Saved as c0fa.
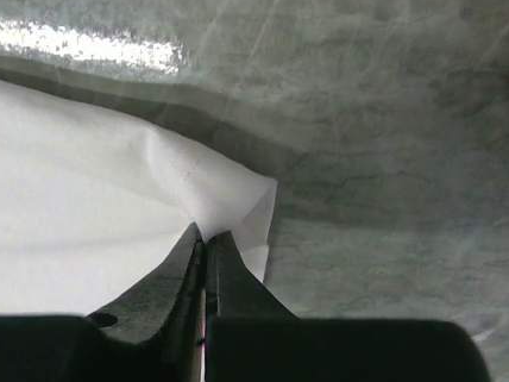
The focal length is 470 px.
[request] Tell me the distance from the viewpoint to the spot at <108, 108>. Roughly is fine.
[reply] 14 centimeters.
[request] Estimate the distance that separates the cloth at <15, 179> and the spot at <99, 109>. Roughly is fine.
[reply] 5 centimeters.
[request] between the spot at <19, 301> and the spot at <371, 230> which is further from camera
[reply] The spot at <19, 301>.
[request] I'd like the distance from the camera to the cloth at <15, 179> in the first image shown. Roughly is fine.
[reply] 16 centimeters.
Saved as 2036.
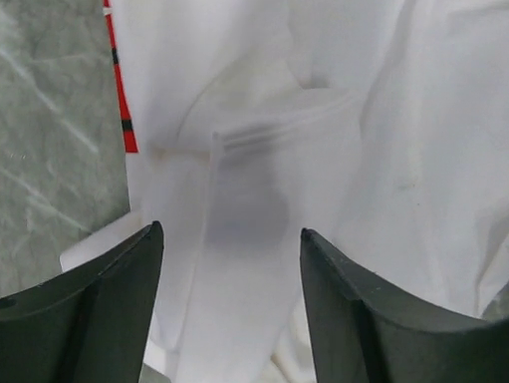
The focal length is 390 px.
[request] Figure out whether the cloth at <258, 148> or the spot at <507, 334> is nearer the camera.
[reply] The spot at <507, 334>.
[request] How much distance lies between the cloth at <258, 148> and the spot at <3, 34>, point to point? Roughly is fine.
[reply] 15 centimeters.
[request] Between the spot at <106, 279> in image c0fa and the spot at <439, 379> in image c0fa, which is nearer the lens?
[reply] The spot at <439, 379> in image c0fa.
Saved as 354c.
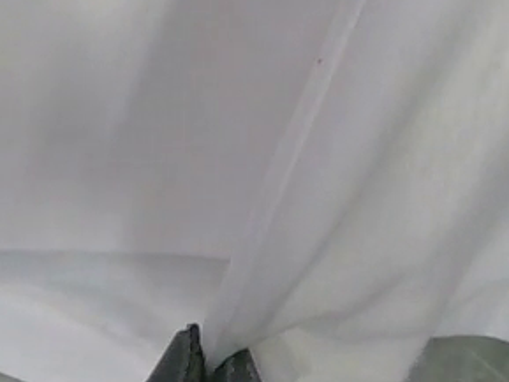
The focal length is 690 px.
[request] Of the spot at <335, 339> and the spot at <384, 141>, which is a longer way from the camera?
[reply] The spot at <335, 339>.
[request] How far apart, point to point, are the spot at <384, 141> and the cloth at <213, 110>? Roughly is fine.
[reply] 5 centimeters.
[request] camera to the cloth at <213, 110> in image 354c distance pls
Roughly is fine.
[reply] 20 centimeters.
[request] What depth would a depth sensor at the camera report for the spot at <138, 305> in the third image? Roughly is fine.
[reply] 21 centimeters.
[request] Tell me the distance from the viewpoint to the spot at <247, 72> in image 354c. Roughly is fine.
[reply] 19 centimeters.
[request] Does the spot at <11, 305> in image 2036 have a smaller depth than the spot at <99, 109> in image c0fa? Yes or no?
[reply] Yes.
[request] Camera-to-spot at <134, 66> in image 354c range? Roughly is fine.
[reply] 19 centimeters.
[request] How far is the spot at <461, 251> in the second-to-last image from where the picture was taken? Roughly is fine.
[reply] 23 centimeters.
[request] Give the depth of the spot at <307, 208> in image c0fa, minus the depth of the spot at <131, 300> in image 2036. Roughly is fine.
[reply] 5 centimeters.
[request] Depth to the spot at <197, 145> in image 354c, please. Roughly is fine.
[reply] 20 centimeters.
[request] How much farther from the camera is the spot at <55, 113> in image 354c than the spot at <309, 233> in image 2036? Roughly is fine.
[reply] 5 centimeters.
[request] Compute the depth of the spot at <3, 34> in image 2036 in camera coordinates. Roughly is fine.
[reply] 20 centimeters.
